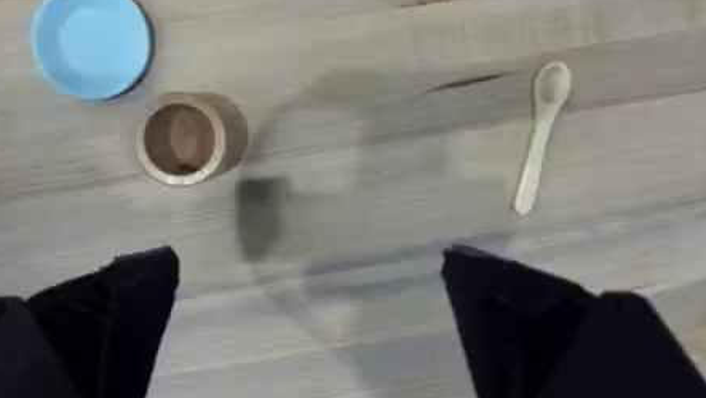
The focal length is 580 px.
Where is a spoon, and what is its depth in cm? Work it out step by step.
Location: (542, 133)
Edges: (532, 208), (556, 61)
Apparent size = sqrt((556 - 532)**2 + (208 - 61)**2) = 149 px
Real size ~ 10.6 cm
Distance from the camera = focal length * real size / apparent size = 580 * 10.6 / 149 = 41.3 cm
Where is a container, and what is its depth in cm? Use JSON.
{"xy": [189, 138], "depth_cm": 38.3}
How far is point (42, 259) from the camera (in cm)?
42.3
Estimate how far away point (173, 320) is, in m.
0.431
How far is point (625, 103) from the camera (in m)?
0.426
